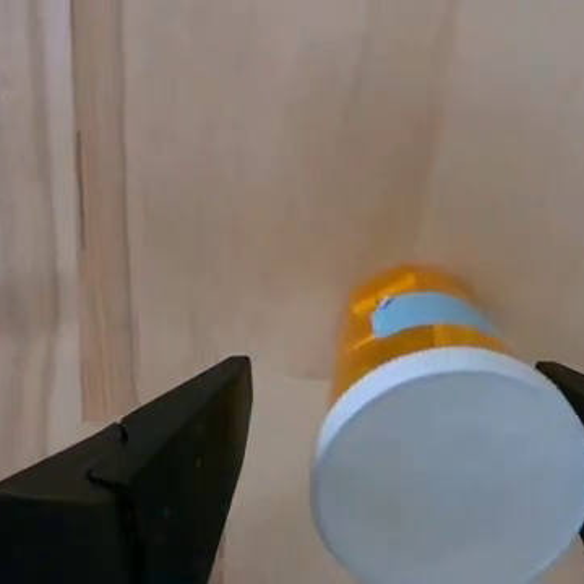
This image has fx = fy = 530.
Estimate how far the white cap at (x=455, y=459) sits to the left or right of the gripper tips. 0.4 cm right
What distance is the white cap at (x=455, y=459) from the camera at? Roughly 7.3 cm
